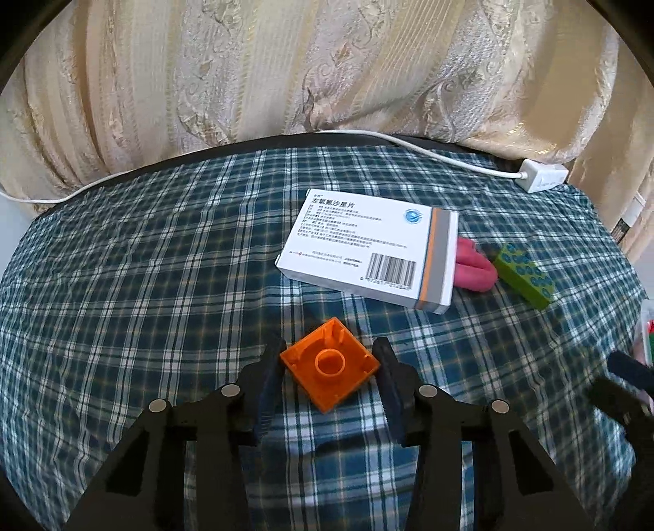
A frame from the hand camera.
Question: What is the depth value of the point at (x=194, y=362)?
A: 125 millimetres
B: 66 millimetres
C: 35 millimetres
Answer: A

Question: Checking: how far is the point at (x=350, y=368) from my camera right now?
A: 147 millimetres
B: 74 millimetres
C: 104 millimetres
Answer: C

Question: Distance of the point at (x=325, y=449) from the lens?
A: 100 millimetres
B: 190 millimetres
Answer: A

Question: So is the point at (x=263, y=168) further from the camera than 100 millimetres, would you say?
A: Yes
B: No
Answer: A

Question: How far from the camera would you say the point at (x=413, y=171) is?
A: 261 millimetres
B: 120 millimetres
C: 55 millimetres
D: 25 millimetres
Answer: A

